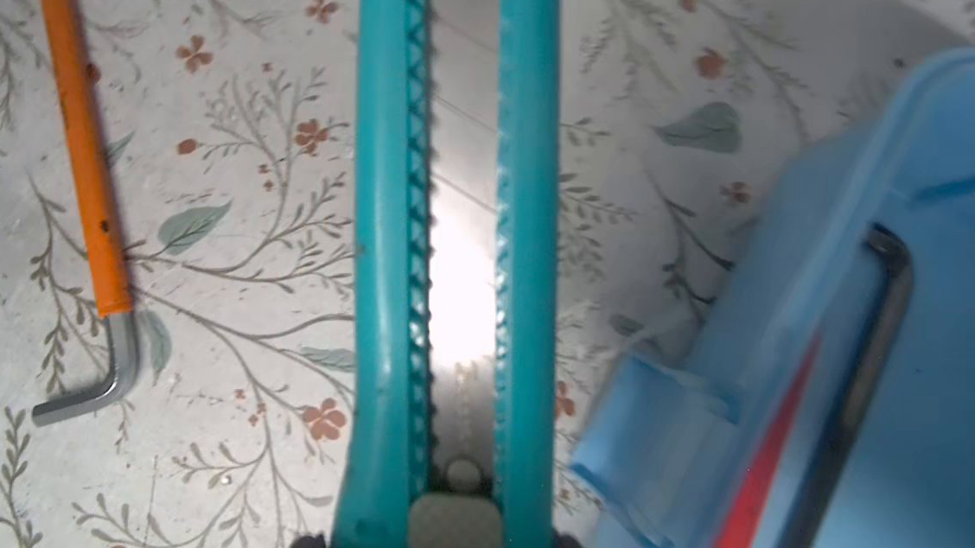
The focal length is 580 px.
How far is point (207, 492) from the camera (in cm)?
22.0
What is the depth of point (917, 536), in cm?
21.0
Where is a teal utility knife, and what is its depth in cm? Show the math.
Pixel: (442, 540)
Edges: (357, 247), (555, 249)
Size in pixels = sqrt((555 - 357)^2 + (249 - 247)^2) = 198 px
Real size: about 2.7 cm
Depth = focal length * real size / size in pixels = 580 * 2.7 / 198 = 7.9 cm
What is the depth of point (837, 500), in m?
0.212
